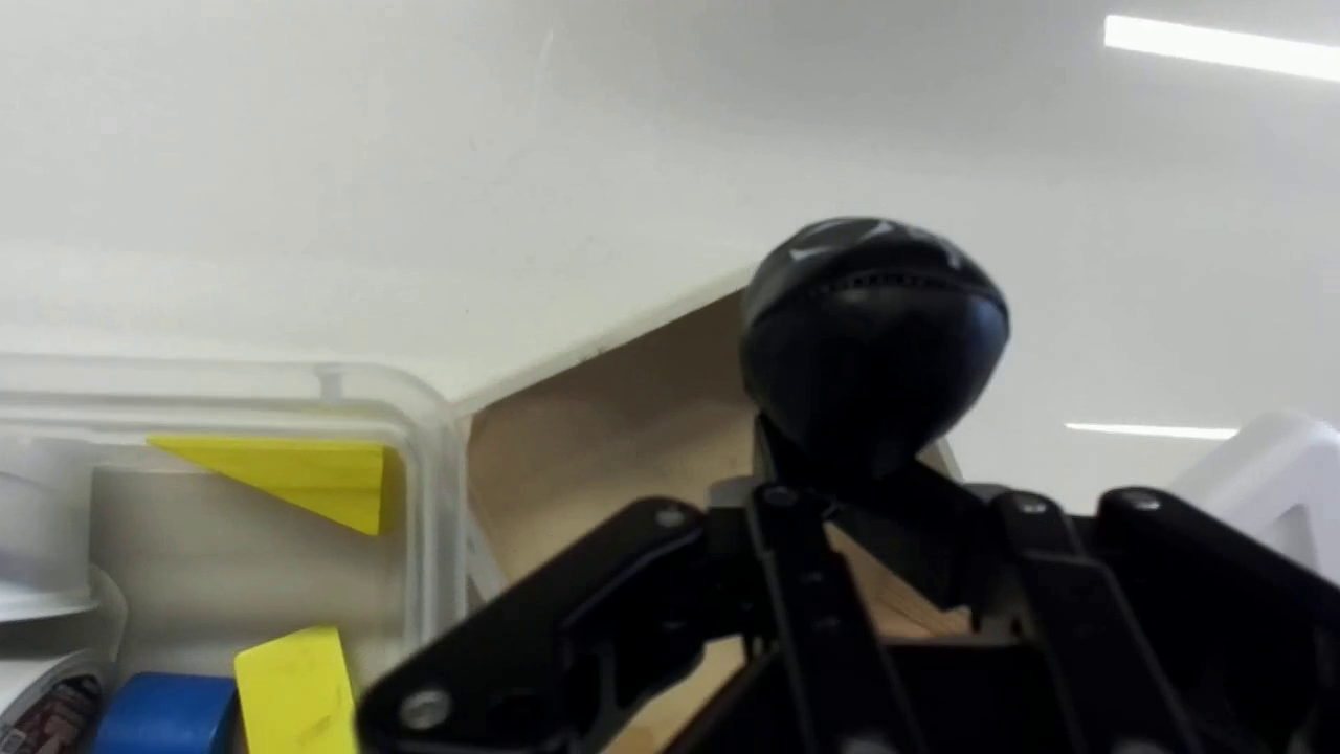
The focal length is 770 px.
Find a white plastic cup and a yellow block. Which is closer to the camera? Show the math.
White plastic cup: at (44, 462), depth ~ 19.5 cm
Yellow block: at (295, 694), depth ~ 22.4 cm
Comparison: 19.5 < 22.4
Closer: white plastic cup
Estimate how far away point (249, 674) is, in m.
0.224
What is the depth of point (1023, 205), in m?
0.283
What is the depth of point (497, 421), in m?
0.249
